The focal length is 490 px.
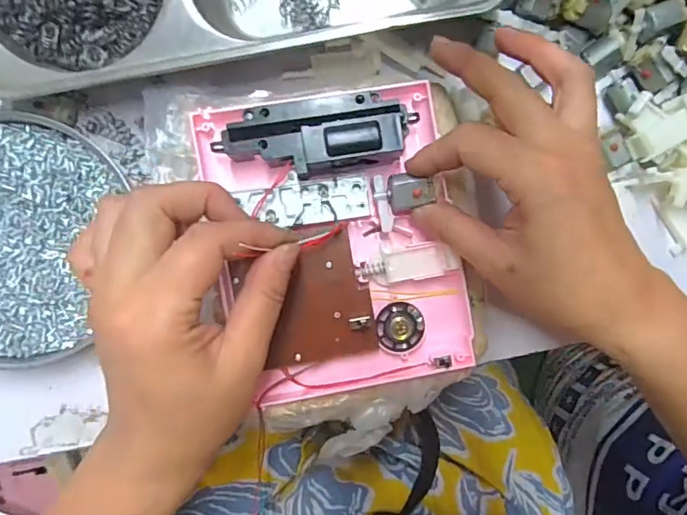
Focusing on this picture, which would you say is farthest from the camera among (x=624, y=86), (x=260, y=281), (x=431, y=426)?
(x=431, y=426)

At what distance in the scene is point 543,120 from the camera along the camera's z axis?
8.60 inches

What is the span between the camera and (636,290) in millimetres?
208

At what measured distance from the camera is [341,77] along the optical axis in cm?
30.3

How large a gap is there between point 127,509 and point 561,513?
0.343 metres

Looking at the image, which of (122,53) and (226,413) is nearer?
(226,413)

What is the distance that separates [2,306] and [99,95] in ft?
0.435

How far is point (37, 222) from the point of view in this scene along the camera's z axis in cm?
29.9

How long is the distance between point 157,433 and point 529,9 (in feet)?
0.970

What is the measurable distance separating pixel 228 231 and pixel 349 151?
7.5cm

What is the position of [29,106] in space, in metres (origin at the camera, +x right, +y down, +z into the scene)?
(-0.173, -0.084, 0.290)

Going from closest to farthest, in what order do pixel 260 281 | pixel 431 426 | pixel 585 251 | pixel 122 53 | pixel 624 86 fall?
pixel 585 251
pixel 260 281
pixel 122 53
pixel 624 86
pixel 431 426

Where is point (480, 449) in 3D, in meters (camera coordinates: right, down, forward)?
(0.110, 0.152, 0.375)

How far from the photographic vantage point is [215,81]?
0.290 metres

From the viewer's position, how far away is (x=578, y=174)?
0.673ft

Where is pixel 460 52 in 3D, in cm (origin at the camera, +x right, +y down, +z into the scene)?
(5.8, -10.1, 23.7)

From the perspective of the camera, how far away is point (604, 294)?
0.206 meters

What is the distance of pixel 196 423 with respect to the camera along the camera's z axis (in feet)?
0.697

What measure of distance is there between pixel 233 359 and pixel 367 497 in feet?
0.644

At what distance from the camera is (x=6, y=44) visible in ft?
0.894

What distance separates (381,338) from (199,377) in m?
0.109

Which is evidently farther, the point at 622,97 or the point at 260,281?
the point at 622,97

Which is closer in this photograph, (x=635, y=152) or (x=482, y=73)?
(x=482, y=73)
